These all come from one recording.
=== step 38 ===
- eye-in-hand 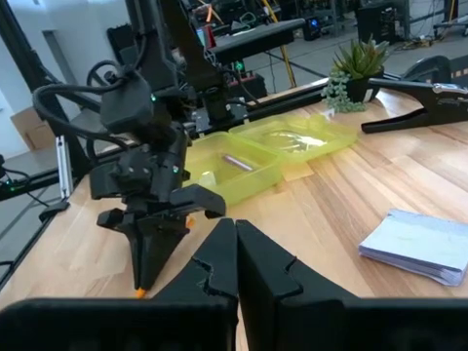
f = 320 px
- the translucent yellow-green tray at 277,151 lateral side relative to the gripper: right
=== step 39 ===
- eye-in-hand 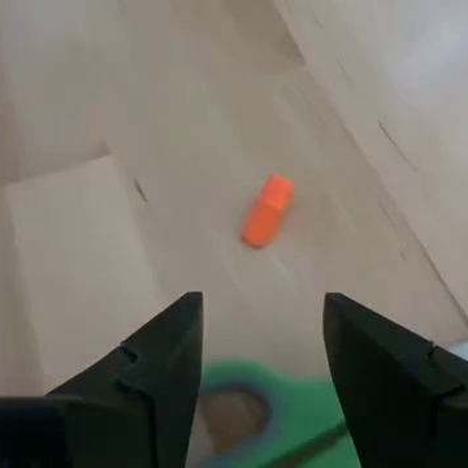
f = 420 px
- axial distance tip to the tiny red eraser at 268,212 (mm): 42
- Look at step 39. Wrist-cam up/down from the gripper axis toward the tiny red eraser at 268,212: up
